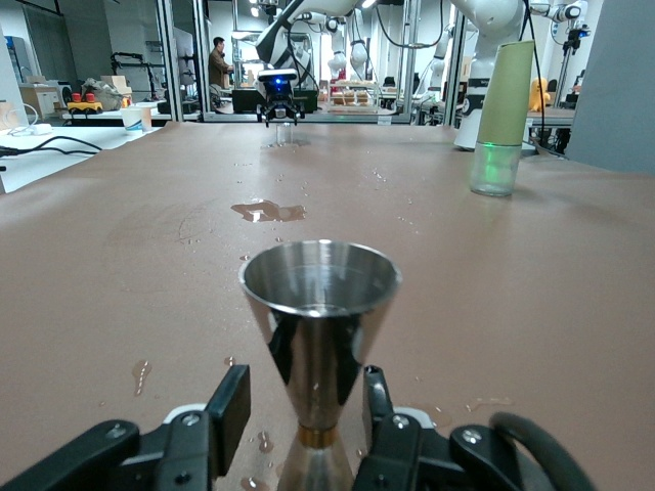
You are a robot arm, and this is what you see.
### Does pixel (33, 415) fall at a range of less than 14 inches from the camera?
yes

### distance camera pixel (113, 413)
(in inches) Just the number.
8.5

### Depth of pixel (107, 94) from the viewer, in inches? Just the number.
88.0

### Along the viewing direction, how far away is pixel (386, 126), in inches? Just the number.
65.0

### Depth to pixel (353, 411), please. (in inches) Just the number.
8.7

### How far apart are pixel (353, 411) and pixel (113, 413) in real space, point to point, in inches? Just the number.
5.2

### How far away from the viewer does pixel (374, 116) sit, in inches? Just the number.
90.2

